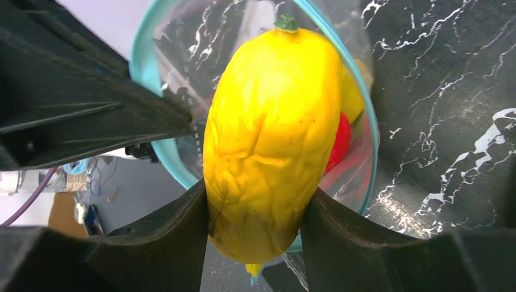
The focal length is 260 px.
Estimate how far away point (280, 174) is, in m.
0.092
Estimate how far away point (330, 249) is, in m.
0.084
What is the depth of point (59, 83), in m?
0.111
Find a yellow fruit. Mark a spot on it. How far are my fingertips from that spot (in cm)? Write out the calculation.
Where the fingertips would meet: pixel (255, 182), depth: about 14.9 cm
Yellow fruit: pixel (273, 121), depth: about 8.1 cm
Forward = object depth - fingertip depth = 8.1 - 14.9 = -6.8 cm
Right of the fingertips: about 0.7 cm
Down from the fingertips: about -2.7 cm
Straight-line distance = sqrt(forward^2 + right^2 + down^2) = sqrt((-6.8)^2 + 0.7^2 + (-2.7)^2) = 7.3 cm
